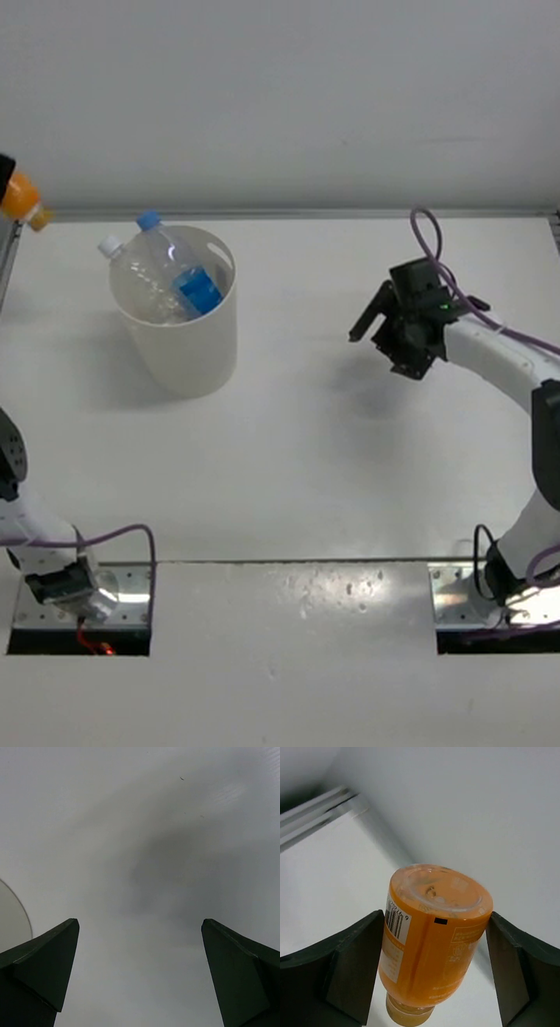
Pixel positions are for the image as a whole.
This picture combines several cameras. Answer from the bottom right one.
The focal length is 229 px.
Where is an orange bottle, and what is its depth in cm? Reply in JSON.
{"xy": [434, 933], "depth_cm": 11.5}
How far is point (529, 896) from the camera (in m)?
0.48
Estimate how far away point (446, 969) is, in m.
0.13
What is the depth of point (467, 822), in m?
0.43
